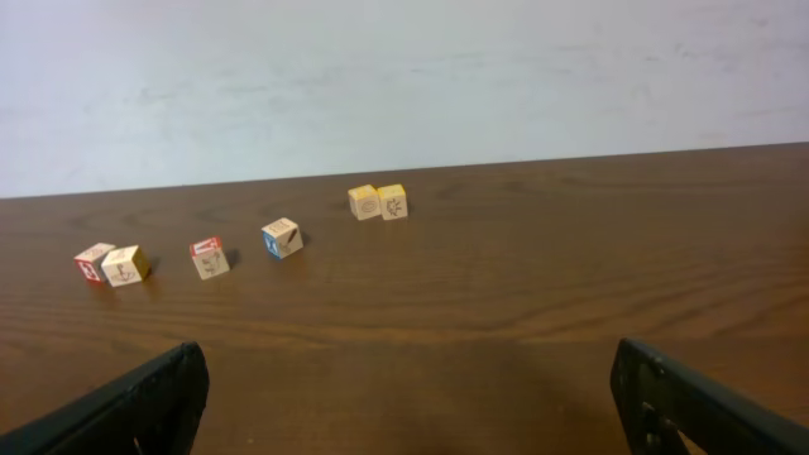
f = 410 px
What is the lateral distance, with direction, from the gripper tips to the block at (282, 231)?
Should be 12.6 centimetres left.
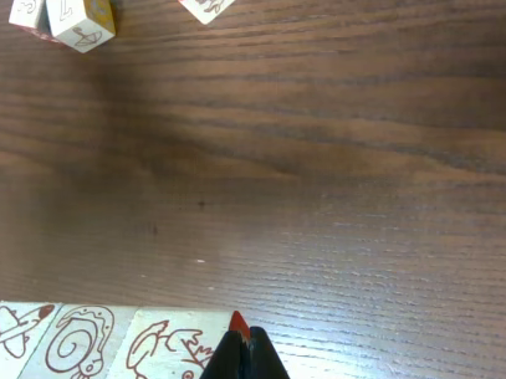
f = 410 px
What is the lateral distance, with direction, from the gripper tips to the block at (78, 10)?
Should be 9.9 centimetres left.
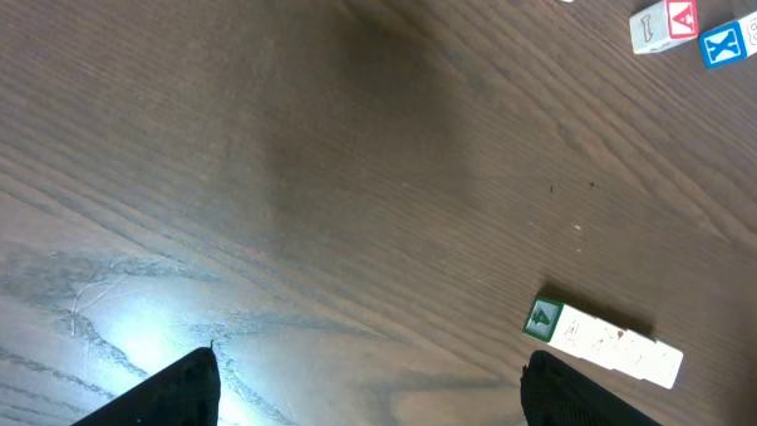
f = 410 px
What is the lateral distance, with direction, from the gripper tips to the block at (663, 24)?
Should be 21.5 centimetres right.
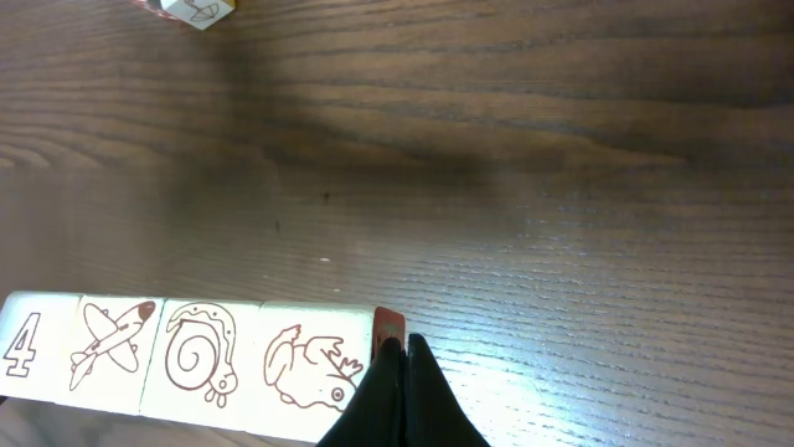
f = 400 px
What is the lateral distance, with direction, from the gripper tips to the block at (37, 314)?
Should be 9.9 centimetres left.
